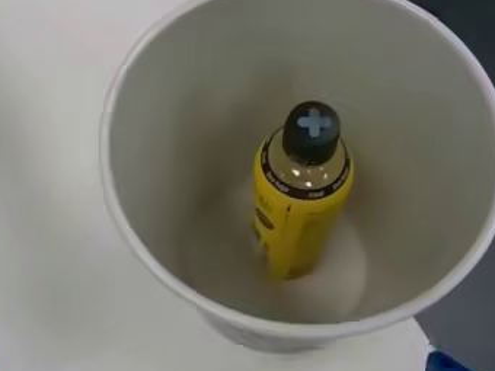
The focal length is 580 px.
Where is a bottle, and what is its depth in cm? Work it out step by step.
Position in the image: (300, 178)
Endpoints: (255, 189), (350, 189)
Apparent size = 350 - 255 = 95 px
True size ≈ 5.8 cm
Distance = focal length * true size / apparent size = 580 * 5.8 / 95 = 35.4 cm
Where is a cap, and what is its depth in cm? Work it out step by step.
Position in the image: (307, 133)
Endpoints: (311, 101), (311, 165)
Apparent size = 165 - 101 = 64 px
True size ≈ 3.5 cm
Distance = focal length * true size / apparent size = 580 * 3.5 / 64 = 31.7 cm
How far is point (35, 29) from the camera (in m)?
0.610
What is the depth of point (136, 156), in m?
0.337
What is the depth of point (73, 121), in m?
0.564
